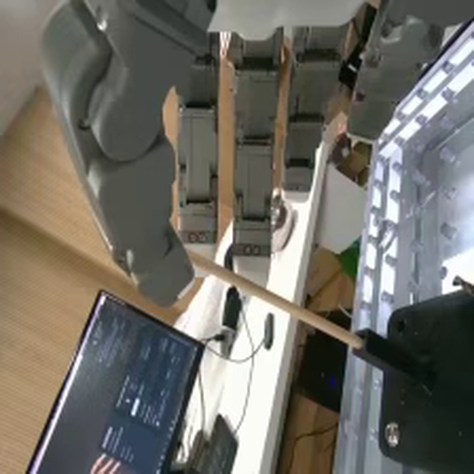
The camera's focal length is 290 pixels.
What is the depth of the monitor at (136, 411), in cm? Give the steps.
Real size ≈ 32.4 cm
Edges: (64, 382), (180, 429)
Apparent size = sqrt((180 - 64)^2 + (429 - 382)^2) = 125 px
Depth = focal length * real size / apparent size = 290 * 32.4 / 125 = 75.2 cm
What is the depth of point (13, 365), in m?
2.19
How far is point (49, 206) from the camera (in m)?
2.45
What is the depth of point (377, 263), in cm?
25.6
